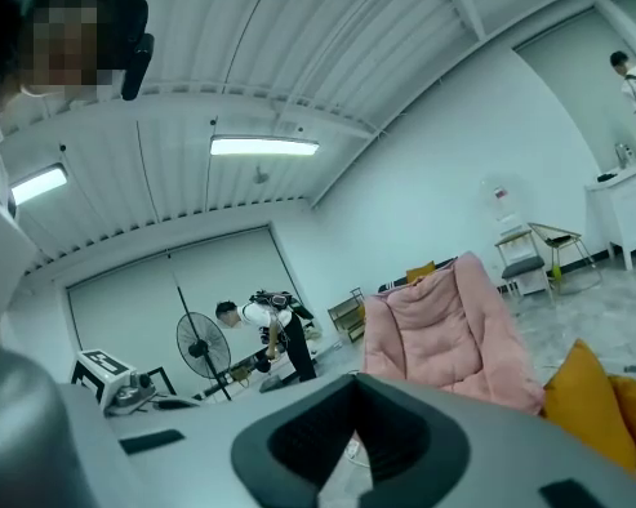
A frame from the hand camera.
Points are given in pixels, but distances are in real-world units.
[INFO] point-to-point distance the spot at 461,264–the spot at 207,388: 3.20m.
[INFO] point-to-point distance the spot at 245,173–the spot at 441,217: 2.66m.
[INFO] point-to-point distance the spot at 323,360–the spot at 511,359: 2.84m.
